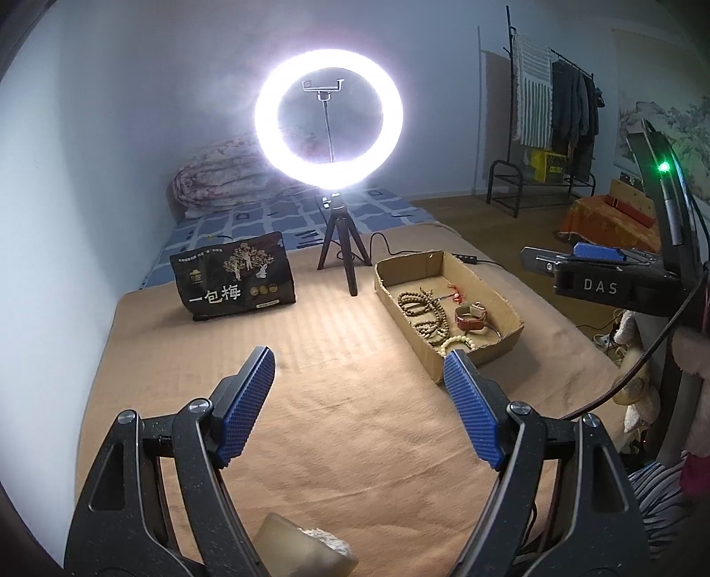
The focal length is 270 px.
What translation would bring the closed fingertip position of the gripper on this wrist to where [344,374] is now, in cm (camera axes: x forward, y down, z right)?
(26.4, 10.7, -1.8)

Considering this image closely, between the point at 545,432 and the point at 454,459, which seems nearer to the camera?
the point at 545,432

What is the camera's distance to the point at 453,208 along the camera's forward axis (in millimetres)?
1886

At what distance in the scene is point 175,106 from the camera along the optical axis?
1.048m

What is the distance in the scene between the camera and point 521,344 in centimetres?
41.1

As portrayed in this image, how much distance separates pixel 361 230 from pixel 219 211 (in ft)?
2.358

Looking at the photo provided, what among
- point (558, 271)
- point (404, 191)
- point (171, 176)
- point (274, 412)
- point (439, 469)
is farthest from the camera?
point (404, 191)

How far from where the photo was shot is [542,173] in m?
1.725

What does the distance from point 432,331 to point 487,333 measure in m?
0.102

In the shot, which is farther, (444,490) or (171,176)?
(171,176)

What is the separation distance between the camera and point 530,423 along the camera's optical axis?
67 mm

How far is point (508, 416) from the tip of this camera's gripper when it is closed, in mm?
78

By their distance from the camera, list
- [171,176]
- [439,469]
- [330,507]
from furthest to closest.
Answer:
[171,176] > [439,469] > [330,507]

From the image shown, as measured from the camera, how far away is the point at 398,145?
177.2 centimetres

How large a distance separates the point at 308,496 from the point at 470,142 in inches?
93.74

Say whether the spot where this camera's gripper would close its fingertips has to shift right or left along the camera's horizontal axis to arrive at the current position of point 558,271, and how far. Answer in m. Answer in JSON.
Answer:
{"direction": "right", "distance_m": 0.123}

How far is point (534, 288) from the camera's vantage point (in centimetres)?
106.3

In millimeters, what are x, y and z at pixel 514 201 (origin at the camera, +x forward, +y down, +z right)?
(1977, -669, 1341)

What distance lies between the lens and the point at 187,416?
0.070 metres

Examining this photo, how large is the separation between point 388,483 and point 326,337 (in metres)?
0.266

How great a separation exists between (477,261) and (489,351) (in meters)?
0.332

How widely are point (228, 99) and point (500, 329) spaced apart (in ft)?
5.358

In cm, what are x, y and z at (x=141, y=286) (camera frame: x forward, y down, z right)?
(66.4, 1.9, -67.4)

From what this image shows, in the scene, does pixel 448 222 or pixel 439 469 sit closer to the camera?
pixel 439 469

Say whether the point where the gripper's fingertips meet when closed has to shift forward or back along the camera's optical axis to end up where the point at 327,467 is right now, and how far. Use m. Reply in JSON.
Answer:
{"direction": "forward", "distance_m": 0.144}

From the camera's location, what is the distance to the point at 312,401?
35.7cm

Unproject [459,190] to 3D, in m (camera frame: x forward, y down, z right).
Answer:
(2.128, -0.770, 0.881)
